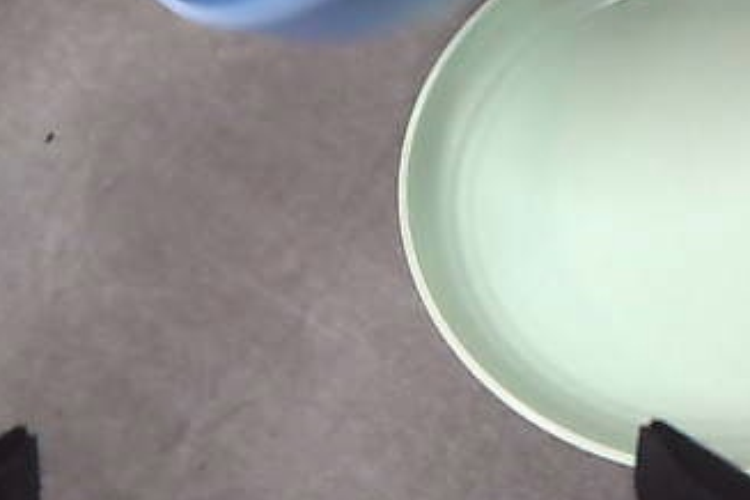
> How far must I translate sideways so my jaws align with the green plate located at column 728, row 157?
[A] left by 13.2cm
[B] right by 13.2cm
B
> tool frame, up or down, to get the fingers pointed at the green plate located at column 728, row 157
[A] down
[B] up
A
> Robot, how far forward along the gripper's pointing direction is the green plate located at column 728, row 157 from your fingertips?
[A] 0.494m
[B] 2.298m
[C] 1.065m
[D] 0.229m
D
